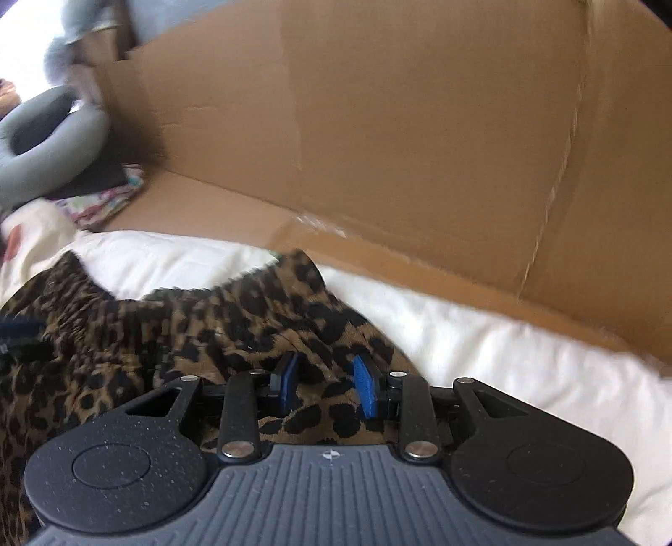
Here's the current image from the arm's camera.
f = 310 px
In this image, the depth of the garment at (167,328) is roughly 0.17 m.
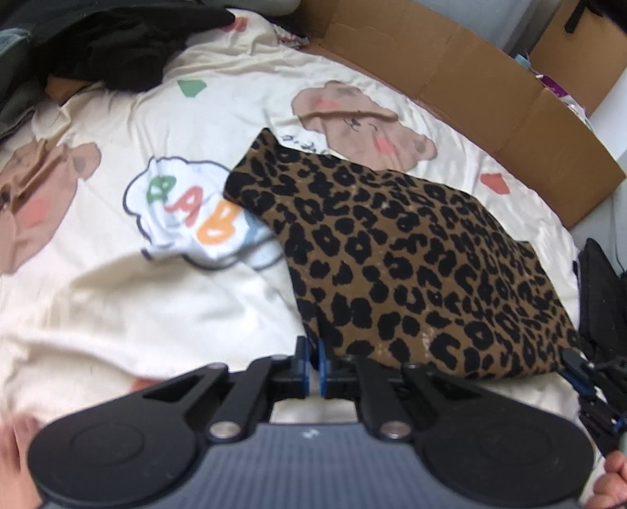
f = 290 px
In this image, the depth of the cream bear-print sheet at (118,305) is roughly 0.16 m.
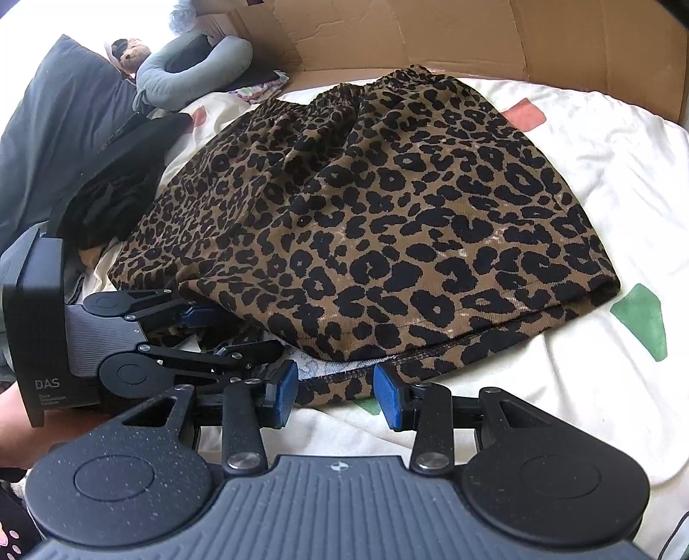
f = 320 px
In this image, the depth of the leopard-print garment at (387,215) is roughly 0.24 m.
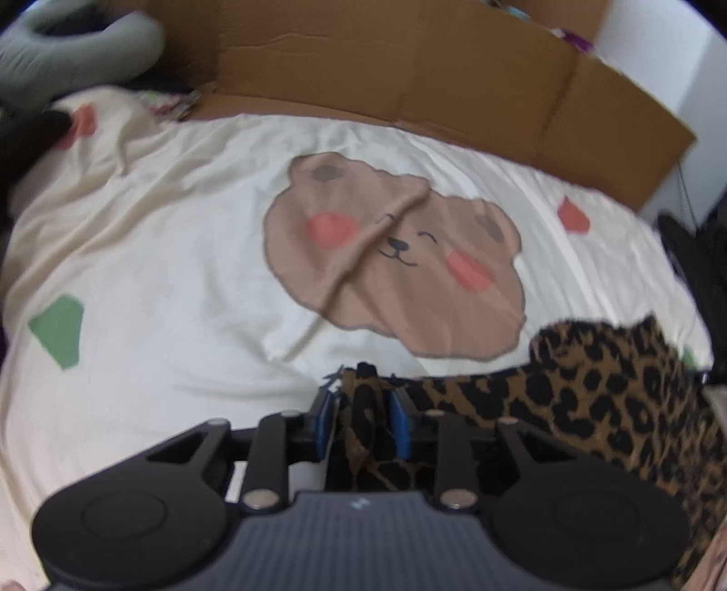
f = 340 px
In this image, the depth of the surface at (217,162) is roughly 0.24 m.
